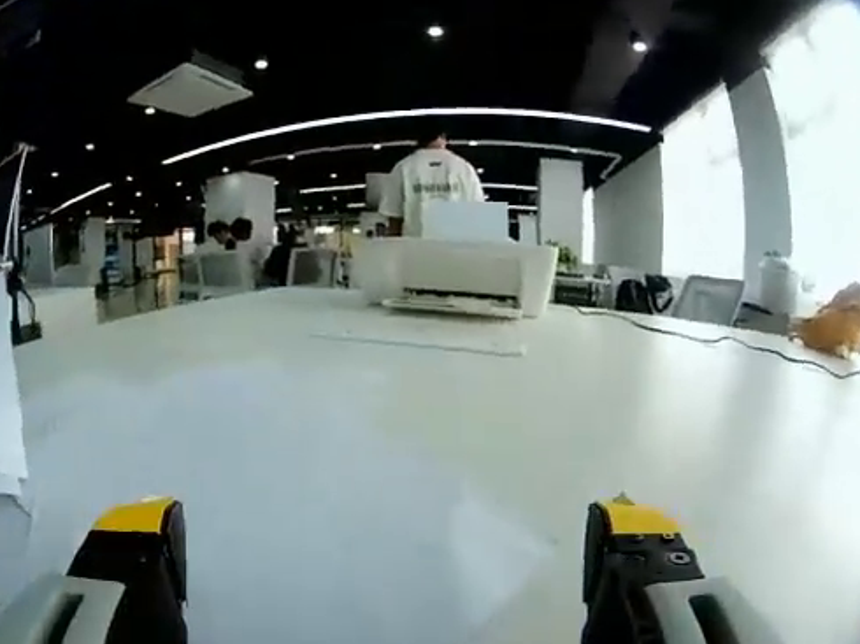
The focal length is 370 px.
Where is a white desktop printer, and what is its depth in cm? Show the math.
Position in the image: (420, 274)
Edges: (353, 270), (551, 283)
Apparent size = √((551 - 353)² + (283 - 270)²) = 198 px
Actual size ≈ 40.6 cm
Depth = focal length · actual size / apparent size = 370 · 40.6 / 198 = 75.9 cm
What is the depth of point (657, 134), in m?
3.007
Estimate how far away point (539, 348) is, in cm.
46.0
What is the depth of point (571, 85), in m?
2.717
